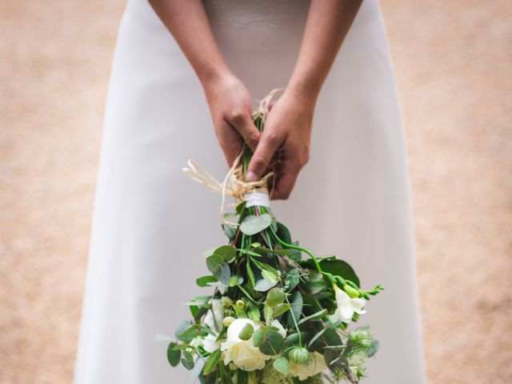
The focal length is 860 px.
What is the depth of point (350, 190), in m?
1.353
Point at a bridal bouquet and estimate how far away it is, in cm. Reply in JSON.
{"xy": [270, 298], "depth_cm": 97.0}
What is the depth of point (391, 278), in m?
1.372
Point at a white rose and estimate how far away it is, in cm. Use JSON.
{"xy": [245, 346], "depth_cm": 94.6}
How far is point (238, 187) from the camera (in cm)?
110.3
